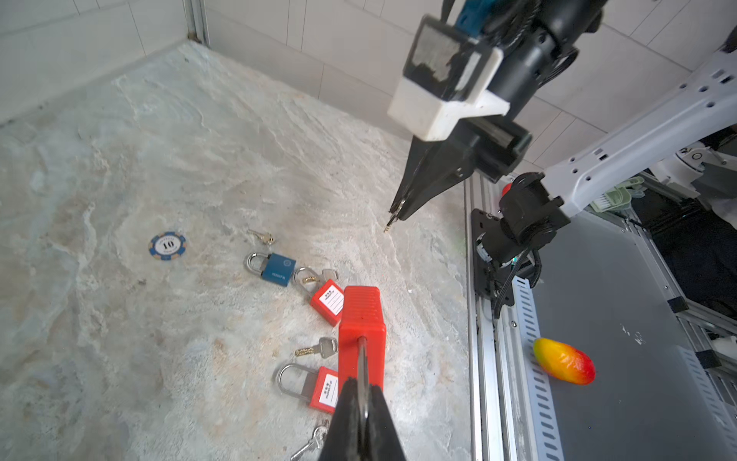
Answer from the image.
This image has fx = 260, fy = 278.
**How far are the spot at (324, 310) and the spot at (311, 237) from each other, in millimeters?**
approximately 121 millimeters

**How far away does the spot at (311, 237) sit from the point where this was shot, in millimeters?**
approximately 406 millimeters

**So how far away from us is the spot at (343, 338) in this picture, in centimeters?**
approximately 11.1 centimeters

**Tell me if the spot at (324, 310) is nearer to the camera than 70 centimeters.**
yes

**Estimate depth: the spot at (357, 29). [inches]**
approximately 22.3 inches

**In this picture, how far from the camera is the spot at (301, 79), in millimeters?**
approximately 671 millimeters

